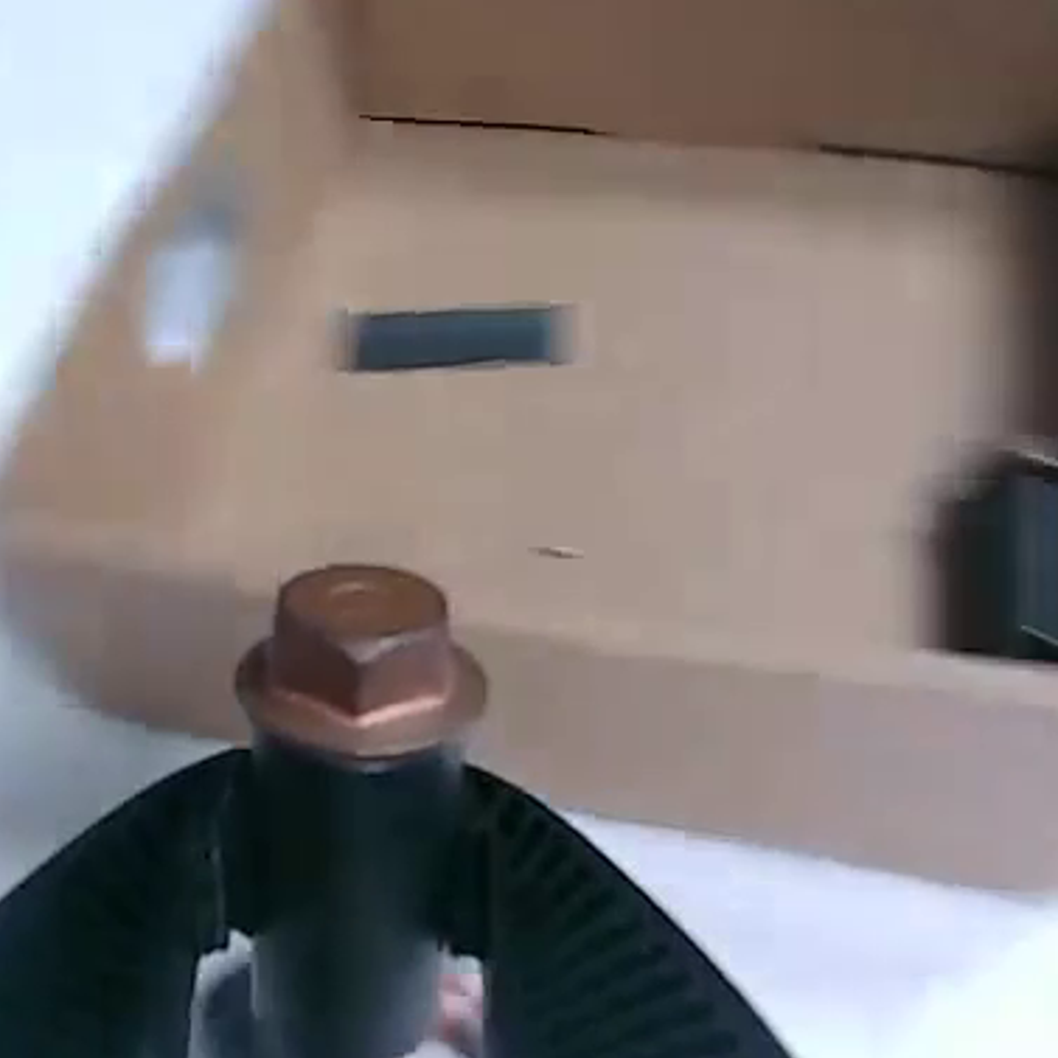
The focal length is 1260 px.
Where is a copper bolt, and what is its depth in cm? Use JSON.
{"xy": [360, 672], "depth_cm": 11.2}
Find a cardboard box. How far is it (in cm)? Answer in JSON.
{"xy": [860, 209], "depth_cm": 30.4}
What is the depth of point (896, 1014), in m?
0.21
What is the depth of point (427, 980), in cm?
13.7
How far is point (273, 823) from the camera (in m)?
0.12
